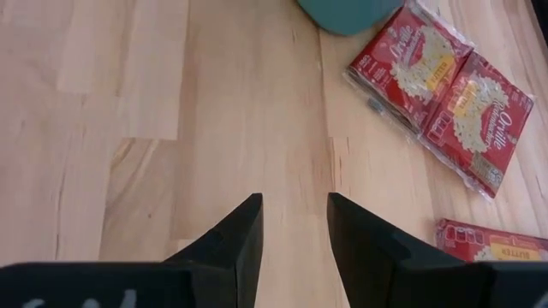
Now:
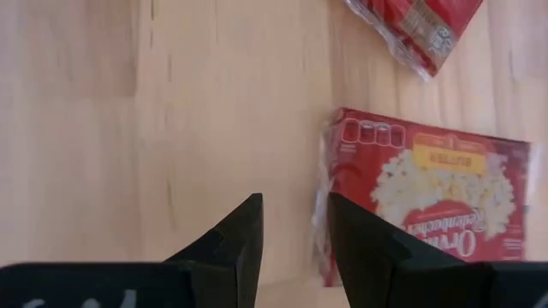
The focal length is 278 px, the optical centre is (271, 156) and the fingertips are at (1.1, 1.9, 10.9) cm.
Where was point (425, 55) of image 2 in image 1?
[486, 185]
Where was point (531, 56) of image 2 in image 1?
out of view
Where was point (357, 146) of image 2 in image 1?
[455, 243]
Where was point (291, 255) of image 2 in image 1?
out of view
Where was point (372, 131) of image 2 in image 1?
[463, 233]
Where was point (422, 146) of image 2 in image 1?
[496, 244]
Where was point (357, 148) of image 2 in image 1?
[456, 244]
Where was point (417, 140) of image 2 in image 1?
[492, 240]
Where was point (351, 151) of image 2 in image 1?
[452, 246]
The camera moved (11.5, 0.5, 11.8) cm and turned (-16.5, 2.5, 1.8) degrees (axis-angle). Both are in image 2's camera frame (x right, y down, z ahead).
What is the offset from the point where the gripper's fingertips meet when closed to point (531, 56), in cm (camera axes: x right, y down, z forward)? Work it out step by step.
In image 1: out of view, so can't triangulate
Depth ≈ 23.0 cm
Right of the camera ≈ 21.8 cm
Down from the camera ≈ -8.4 cm
From the fingertips = (right, down, depth) - fingertips = (21.8, -8.4, 23.0) - (1.1, 1.9, 10.9) = (20.7, -10.3, 12.1) cm
Between the fingers? no
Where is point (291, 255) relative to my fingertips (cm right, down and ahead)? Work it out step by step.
In image 1: out of view, so can't triangulate
Depth ≈ 16.0 cm
Right of the camera = (x - centre x) * depth / focal length = (291 - 271) * 16.0 / 278 = 1.2 cm
Down from the camera = (y - centre y) * depth / focal length = (255 - 156) * 16.0 / 278 = 5.7 cm
From the fingertips = (right, down, depth) - fingertips = (1.2, 5.7, 16.0) - (1.1, 1.9, 10.9) = (0.1, 3.8, 5.1) cm
Between the fingers? no
